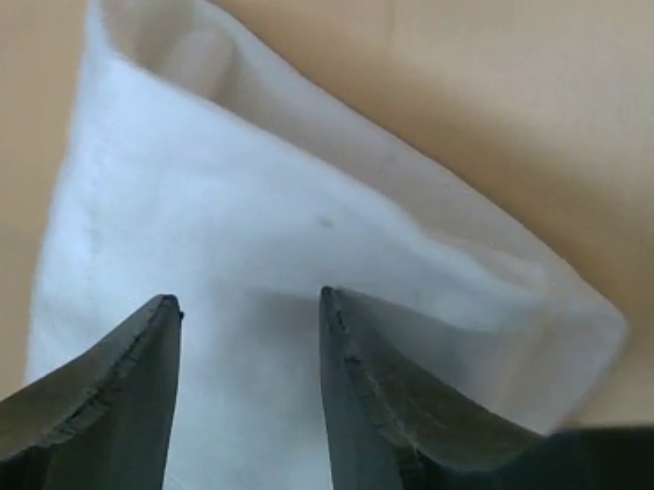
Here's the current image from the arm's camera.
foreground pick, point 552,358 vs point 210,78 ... Point 552,358
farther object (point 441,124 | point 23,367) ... Point 23,367
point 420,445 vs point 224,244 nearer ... Point 420,445
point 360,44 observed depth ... 21.7 centimeters
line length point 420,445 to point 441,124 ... 14.5 centimeters
